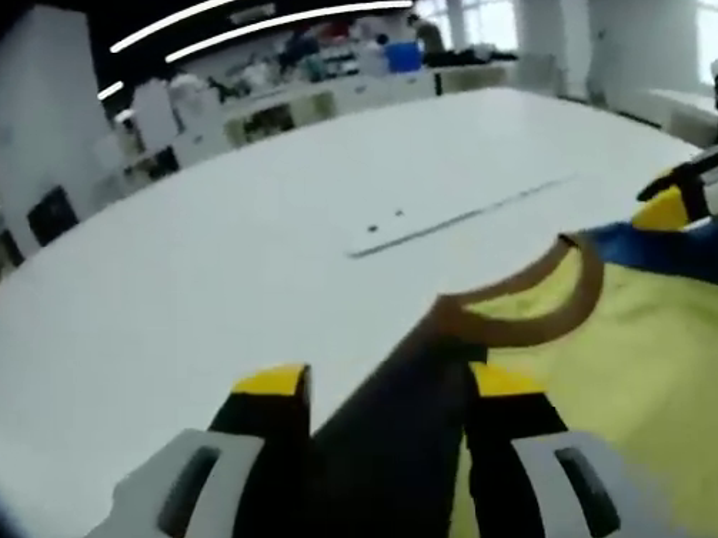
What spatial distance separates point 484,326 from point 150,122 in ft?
7.26

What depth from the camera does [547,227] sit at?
224 millimetres

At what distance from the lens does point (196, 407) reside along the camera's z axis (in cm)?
15.9

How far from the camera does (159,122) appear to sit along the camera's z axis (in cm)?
152.2

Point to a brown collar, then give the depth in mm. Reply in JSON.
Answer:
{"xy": [523, 304], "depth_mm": 164}

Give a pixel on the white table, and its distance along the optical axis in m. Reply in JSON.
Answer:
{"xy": [203, 291], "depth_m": 0.251}

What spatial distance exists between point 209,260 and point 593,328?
13.21 inches

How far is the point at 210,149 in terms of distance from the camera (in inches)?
67.13

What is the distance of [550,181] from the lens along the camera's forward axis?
280mm

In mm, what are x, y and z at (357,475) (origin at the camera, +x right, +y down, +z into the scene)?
(-3, 95, 115)

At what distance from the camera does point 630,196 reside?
229 mm

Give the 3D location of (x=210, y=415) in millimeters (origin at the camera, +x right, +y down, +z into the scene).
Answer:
(-91, 90, 153)

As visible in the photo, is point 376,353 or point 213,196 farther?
point 213,196

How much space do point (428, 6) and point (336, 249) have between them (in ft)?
21.68

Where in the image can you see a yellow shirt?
(643, 360)

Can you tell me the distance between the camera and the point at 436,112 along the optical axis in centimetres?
62.5

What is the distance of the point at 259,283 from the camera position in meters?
0.25

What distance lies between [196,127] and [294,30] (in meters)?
4.61

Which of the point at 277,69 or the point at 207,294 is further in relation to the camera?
the point at 277,69

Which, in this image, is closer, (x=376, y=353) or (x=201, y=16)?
(x=376, y=353)

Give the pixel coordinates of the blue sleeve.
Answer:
(715, 253)
